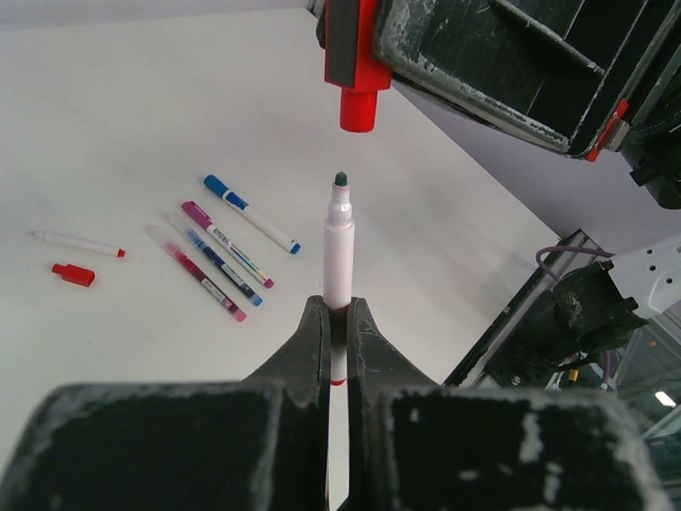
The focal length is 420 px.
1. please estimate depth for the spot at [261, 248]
48.5 centimetres.
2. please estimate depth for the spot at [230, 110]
60.2 centimetres.
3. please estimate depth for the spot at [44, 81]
50.9 centimetres.
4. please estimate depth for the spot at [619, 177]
67.5 centimetres.
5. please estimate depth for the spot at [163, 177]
49.2 centimetres.
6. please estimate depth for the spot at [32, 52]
53.0 centimetres.
